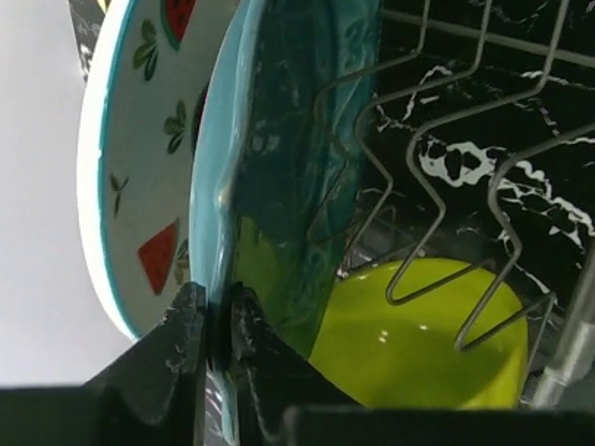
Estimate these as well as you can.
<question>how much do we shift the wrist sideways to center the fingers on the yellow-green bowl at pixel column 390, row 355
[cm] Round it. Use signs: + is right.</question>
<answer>8</answer>
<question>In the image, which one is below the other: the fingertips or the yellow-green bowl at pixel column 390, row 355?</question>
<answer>the yellow-green bowl at pixel column 390, row 355</answer>
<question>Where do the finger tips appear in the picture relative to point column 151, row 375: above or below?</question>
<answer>above</answer>
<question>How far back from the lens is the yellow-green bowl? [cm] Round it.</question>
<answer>28</answer>
